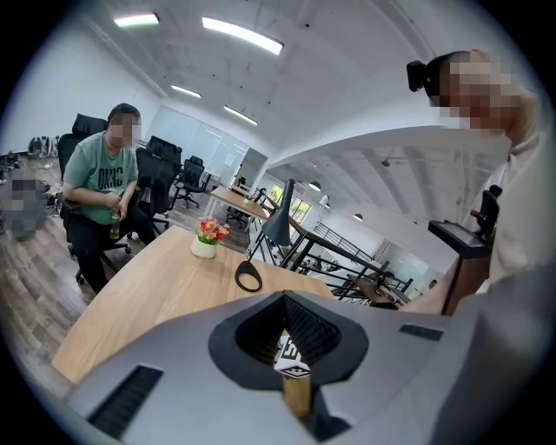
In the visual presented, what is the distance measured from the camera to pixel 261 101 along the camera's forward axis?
3326 mm

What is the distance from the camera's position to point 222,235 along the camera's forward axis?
1.851ft

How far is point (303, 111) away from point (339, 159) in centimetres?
192.5

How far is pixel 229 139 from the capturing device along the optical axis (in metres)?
4.307

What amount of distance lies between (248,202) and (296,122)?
3.200 m

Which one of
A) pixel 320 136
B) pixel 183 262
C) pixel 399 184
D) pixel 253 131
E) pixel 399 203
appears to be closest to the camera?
pixel 183 262

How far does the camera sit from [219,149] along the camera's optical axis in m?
4.308

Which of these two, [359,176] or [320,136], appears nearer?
[320,136]

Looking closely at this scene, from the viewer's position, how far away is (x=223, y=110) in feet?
12.057

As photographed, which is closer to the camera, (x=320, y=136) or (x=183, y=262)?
(x=183, y=262)

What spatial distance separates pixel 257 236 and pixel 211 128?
14.750ft

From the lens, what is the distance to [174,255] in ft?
1.554

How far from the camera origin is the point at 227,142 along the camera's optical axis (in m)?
4.323

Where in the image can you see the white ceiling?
(347, 87)

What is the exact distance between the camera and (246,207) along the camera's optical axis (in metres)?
2.077

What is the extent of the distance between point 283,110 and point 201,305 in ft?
15.562

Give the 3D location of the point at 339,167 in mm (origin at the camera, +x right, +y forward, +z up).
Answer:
(2178, 4335, 2011)

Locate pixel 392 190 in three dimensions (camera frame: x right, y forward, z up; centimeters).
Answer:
(356.5, 333.6, 100.1)
